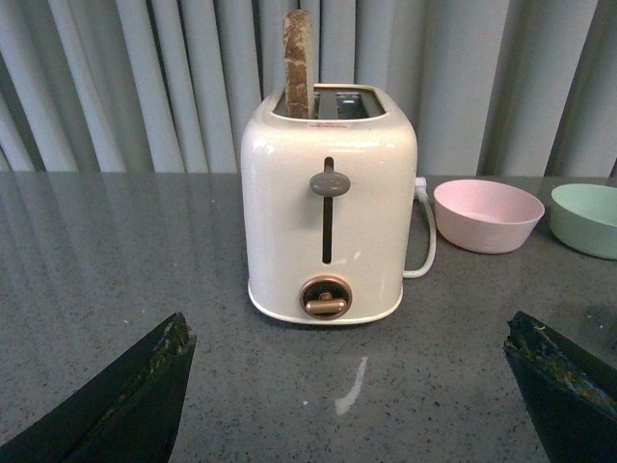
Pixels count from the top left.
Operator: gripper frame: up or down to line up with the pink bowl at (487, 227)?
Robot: down
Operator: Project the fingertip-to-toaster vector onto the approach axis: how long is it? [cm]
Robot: around 14.1 centimetres
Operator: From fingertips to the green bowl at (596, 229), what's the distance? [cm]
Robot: around 41.8 centimetres
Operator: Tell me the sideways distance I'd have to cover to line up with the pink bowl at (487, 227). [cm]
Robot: 17.5 centimetres right
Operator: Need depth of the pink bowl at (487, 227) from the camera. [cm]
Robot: around 39.4 centimetres
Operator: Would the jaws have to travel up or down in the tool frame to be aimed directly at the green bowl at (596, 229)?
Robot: down
